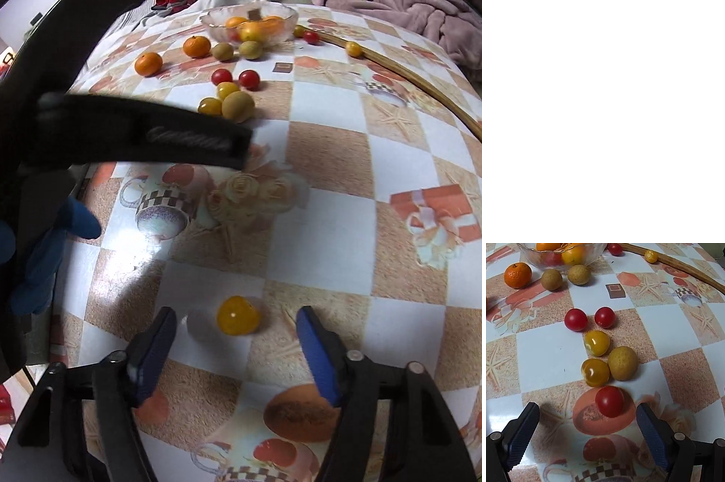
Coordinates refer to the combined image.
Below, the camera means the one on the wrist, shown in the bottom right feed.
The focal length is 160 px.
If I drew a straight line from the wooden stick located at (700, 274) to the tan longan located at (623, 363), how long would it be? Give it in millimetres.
244
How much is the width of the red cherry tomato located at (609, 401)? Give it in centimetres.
2.3
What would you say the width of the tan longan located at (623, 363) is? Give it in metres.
0.025
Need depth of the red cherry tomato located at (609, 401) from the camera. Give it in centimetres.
11.1
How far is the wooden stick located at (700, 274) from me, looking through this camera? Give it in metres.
0.188
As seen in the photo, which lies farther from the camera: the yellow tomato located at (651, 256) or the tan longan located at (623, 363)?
yellow tomato
